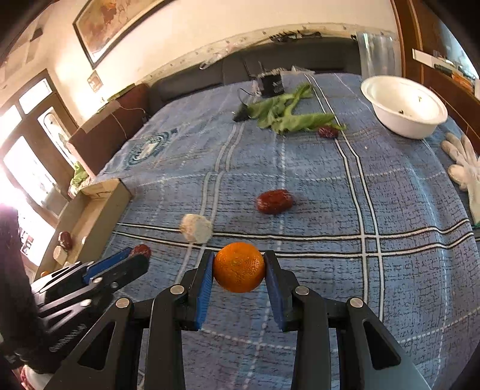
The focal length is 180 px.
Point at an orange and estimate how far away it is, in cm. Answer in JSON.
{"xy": [239, 267], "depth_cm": 10.4}
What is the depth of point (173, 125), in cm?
42.0
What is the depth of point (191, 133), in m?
0.341
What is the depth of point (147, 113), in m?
1.431
